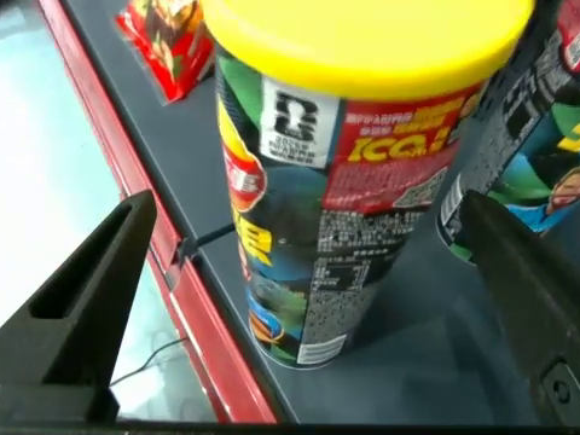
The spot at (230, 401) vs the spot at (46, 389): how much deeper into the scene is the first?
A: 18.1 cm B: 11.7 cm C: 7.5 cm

A: 18.1 cm

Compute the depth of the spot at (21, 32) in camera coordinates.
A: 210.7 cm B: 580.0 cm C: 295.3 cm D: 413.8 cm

A: 210.7 cm

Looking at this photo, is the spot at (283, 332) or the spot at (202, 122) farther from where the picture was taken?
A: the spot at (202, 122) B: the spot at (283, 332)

A: the spot at (202, 122)

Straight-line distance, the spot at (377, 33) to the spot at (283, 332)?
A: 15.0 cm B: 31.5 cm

A: 15.0 cm

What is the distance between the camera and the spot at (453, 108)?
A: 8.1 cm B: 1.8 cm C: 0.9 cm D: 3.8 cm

A: 8.1 cm

